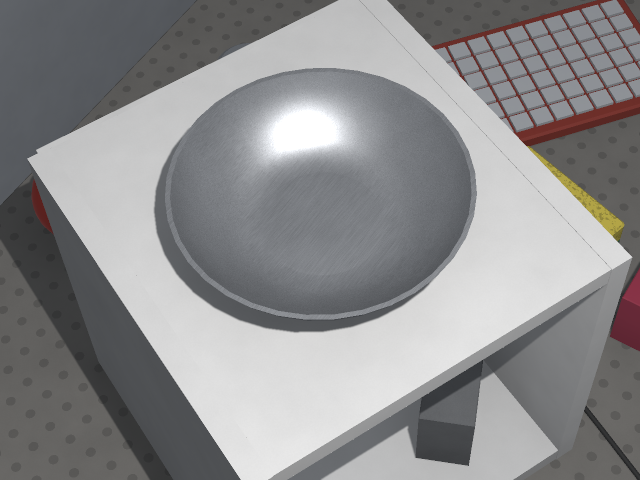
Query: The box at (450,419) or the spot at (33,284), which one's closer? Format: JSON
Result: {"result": "box at (450,419)"}
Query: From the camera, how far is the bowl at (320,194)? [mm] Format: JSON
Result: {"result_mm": 781}
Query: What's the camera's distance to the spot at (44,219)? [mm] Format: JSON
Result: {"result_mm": 1049}
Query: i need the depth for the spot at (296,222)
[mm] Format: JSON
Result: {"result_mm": 770}
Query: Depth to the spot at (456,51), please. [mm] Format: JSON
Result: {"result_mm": 1174}
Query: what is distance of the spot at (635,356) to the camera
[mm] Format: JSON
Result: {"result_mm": 1014}
